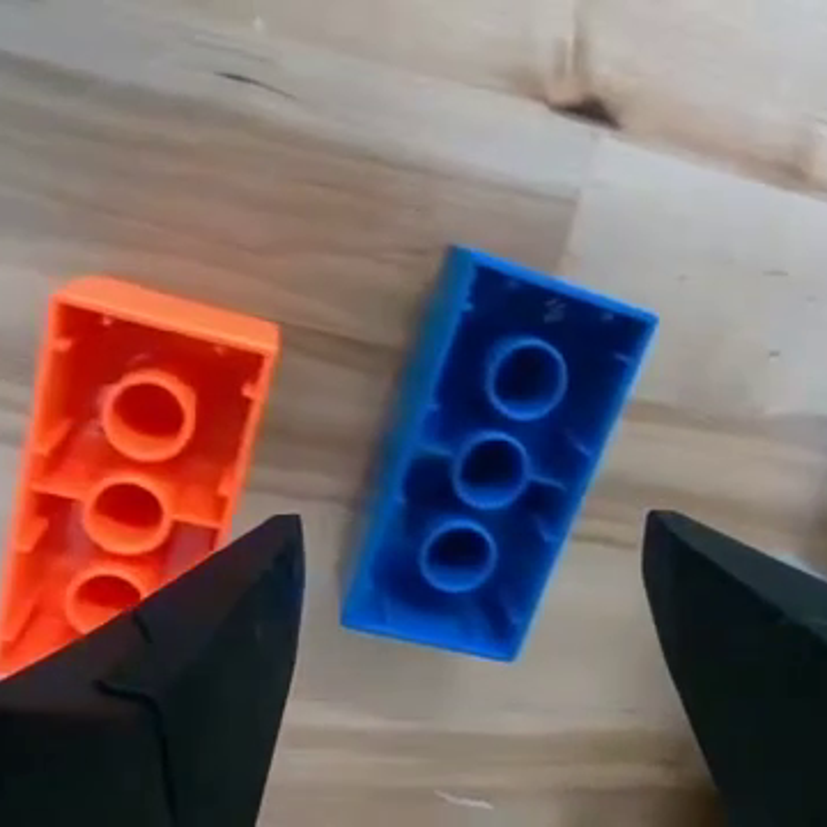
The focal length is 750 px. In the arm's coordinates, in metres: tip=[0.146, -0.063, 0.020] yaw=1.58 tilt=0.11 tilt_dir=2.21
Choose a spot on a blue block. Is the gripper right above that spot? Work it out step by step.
Blue block: at (495, 451)
Going straight down, the gripper lands at: (467, 499)
Error right in the picture ≈ 0.005 m
Error up in the picture ≈ 0.007 m
Picture right, in the arm's axes = (cos(yaw), sin(yaw)) = (cos(1.58), sin(1.58)) = (-0.009, 1.000)
Picture up, in the arm's axes = (-sin(yaw), cos(yaw)) = (-1.000, -0.009)
Move = error right × picture right + error up × picture up = 0.005 × (-0.009, 1.000) + 0.007 × (-1.000, -0.009) = (-0.007, 0.005) m
Target = tip + move = (0.146, -0.063) + (-0.007, 0.005) = (0.139, -0.058) m
Length of the move = √((-0.007)² + 0.005²) = 0.009 m
Lined up (within 0.02 m)? 0.009 < 0.02, so yes
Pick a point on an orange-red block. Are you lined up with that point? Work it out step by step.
Orange-red block: at (134, 492)
Going straight down, the gripper lands at: (467, 499)
Error right in the picture ≈ -0.053 m
Error up in the picture ≈ 0.003 m
Picture right, in the arm's axes = (cos(yaw), sin(yaw)) = (cos(1.58), sin(1.58)) = (-0.009, 1.000)
Picture up, in the arm's axes = (-sin(yaw), cos(yaw)) = (-1.000, -0.009)
Move = error right × picture right + error up × picture up = -0.053 × (-0.009, 1.000) + 0.003 × (-1.000, -0.009) = (-0.003, -0.053) m
Target = tip + move = (0.146, -0.063) + (-0.003, -0.053) = (0.143, -0.116) m
Length of the move = √((-0.003)² + (-0.053)²) = 0.053 m
Lined up (within 0.02 m)? 0.053 ≥ 0.02, so no
